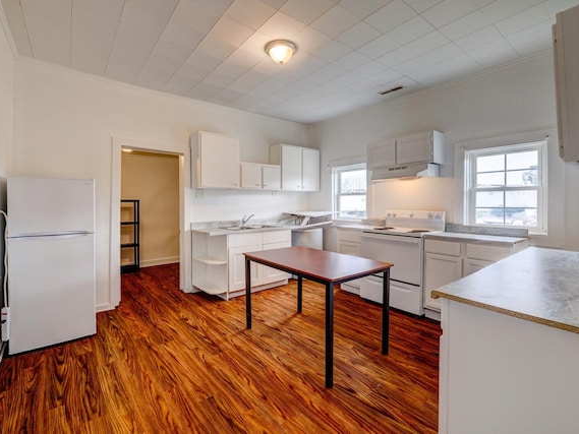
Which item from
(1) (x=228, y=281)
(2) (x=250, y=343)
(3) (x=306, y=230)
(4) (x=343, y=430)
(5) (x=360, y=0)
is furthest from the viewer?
(3) (x=306, y=230)

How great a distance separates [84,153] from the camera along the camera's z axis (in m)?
3.20

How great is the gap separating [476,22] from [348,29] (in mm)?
1025

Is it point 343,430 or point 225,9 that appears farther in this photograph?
point 225,9

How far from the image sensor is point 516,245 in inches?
106

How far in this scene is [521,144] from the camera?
117 inches

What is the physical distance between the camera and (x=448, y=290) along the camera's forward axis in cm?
121

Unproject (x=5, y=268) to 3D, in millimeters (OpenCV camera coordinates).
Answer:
(-2442, 446, 2413)

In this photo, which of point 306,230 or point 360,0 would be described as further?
point 306,230

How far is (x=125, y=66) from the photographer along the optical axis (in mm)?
3009

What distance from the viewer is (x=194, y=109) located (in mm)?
4012

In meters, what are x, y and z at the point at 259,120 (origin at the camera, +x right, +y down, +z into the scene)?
(-0.50, -1.63, 4.74)

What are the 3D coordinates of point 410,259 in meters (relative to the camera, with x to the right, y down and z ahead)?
(1.37, 0.48, 3.20)

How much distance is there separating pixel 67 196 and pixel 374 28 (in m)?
3.10

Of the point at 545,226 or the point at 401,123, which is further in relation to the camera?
the point at 401,123

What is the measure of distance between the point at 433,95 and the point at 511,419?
3.59 m

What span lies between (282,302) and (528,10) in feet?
11.8

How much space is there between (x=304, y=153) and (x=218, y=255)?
7.61 ft

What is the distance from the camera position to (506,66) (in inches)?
118

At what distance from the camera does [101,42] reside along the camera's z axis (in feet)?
8.42

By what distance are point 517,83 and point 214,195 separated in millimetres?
3892

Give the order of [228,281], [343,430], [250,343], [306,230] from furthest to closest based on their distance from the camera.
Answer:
[306,230], [228,281], [250,343], [343,430]

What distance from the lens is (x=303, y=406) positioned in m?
1.80
